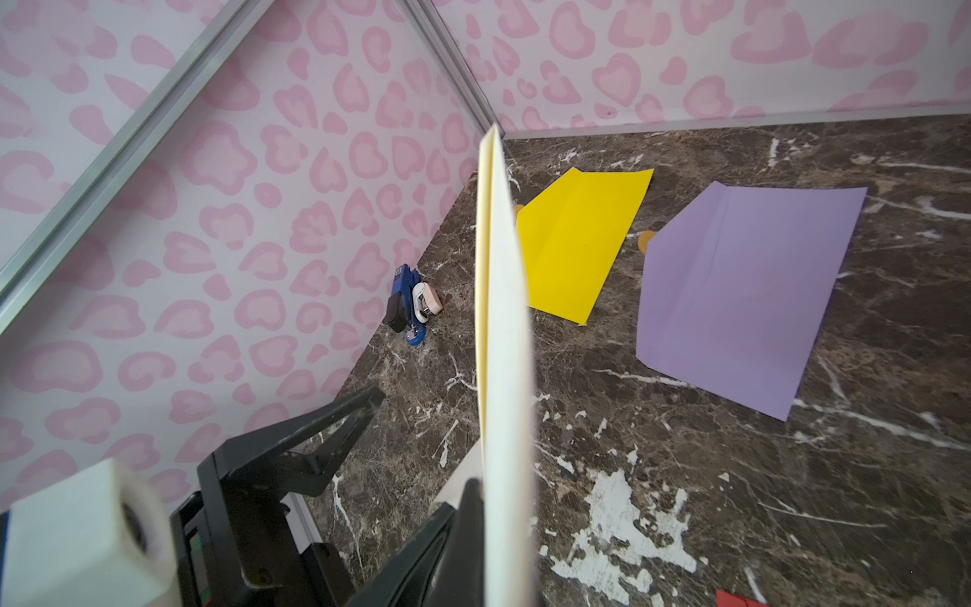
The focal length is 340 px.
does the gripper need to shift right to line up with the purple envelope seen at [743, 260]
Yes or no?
Yes
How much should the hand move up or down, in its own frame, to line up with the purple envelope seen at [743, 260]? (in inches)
It's 1in down.
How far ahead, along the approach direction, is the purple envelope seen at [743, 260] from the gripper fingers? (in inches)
11in along the approach axis.
